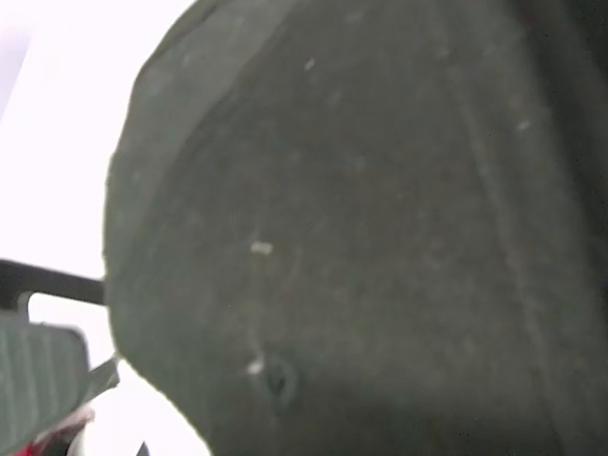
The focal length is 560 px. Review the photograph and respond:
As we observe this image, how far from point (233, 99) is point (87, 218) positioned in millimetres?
276

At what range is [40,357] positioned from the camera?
12.6 centimetres

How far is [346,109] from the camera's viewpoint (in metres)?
0.077

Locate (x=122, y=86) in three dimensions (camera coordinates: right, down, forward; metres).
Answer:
(-0.100, -0.079, 0.352)

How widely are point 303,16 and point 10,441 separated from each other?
9.5 centimetres

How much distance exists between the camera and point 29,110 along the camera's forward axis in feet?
1.586

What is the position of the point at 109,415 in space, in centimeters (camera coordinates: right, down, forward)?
(-7.8, 7.3, 26.8)

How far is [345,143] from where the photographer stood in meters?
0.075

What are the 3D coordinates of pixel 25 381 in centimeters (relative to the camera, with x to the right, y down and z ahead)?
(-5.1, 2.7, 12.5)

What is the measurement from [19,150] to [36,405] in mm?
392

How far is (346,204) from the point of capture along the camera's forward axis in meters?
0.073

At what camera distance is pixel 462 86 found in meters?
0.066

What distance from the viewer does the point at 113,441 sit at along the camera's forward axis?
0.856ft

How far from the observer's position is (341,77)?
0.262 ft

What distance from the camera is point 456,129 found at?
6.5 centimetres
